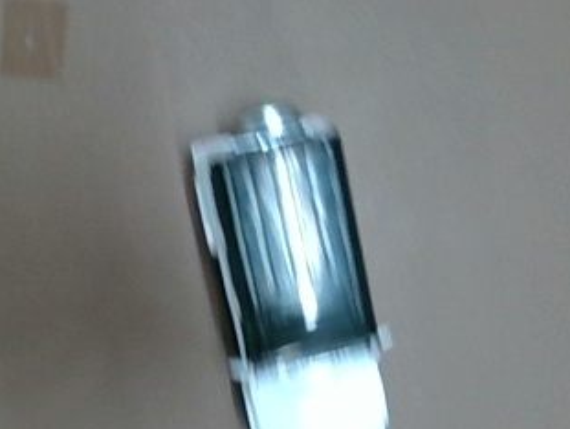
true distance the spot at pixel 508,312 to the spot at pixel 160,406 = 14.3 centimeters
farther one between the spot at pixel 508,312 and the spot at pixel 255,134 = the spot at pixel 508,312
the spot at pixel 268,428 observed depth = 25.2 centimeters
